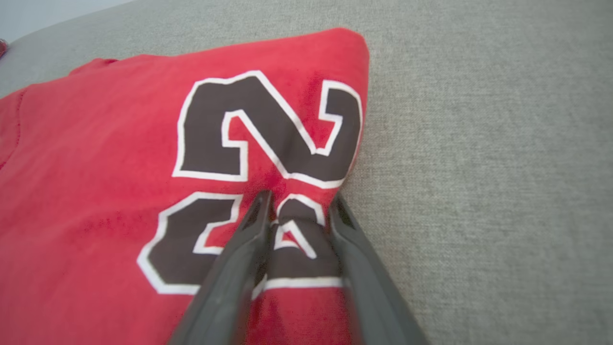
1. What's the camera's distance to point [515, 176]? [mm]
The depth is 90 mm.
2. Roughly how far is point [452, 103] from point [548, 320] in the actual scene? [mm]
Just about 91 mm.
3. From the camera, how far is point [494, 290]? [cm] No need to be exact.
It's roughly 8 cm from the lens.
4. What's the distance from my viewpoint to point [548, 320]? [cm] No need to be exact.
7 cm.
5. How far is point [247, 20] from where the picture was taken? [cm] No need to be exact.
18 cm.
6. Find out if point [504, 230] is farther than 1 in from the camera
Yes.
